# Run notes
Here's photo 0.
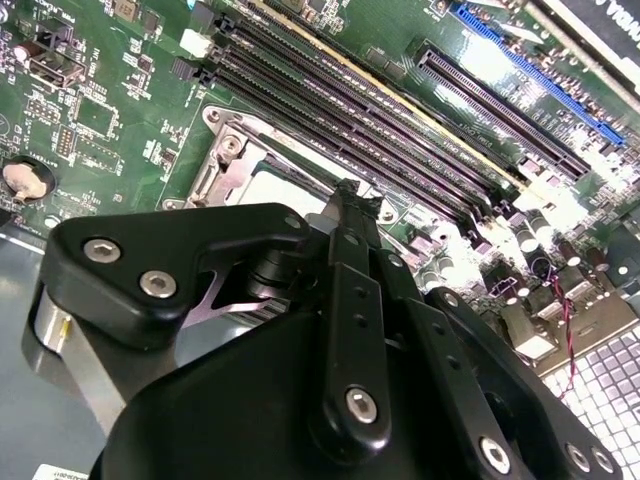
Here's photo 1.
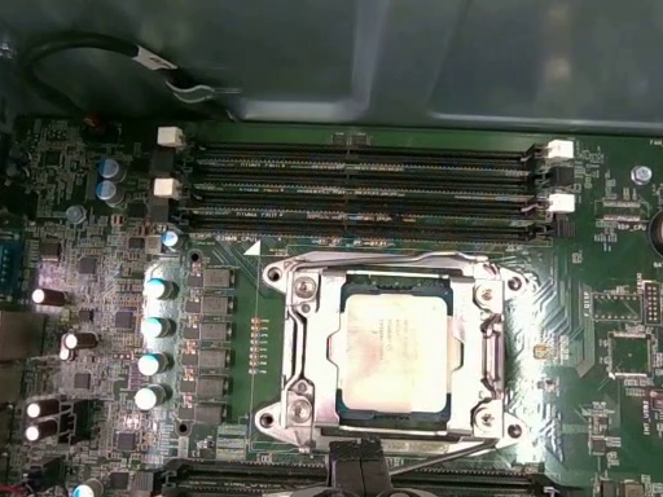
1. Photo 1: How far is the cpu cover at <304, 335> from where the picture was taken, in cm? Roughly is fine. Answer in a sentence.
That's 19 centimetres.
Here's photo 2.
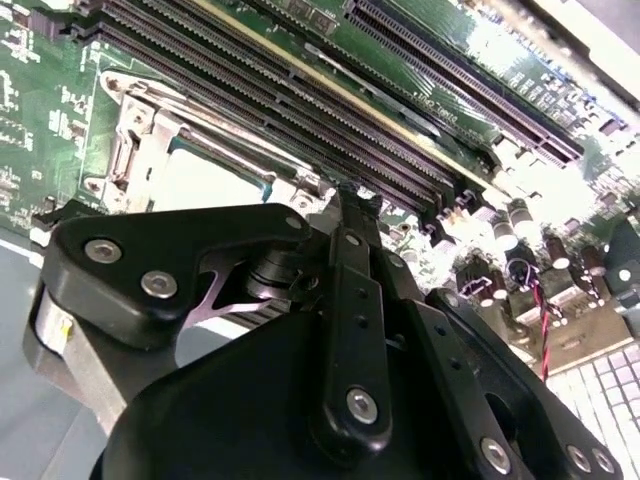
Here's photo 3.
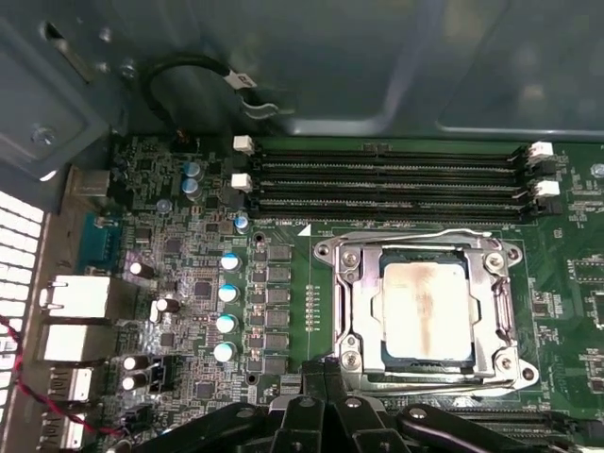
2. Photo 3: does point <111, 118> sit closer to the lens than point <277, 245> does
Yes
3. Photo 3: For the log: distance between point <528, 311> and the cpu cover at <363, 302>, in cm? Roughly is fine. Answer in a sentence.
I'd say 8 centimetres.
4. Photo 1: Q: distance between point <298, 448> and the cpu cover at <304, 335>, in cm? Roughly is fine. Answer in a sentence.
I get 4 centimetres.
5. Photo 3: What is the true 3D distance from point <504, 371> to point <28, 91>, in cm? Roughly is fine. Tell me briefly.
21 centimetres or so.
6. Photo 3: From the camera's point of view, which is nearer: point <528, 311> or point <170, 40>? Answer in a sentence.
Point <170, 40> is closest.
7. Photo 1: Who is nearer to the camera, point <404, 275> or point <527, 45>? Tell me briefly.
Point <527, 45>, by the look of it.
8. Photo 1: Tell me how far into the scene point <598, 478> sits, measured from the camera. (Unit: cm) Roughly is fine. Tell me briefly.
Close to 19 centimetres.
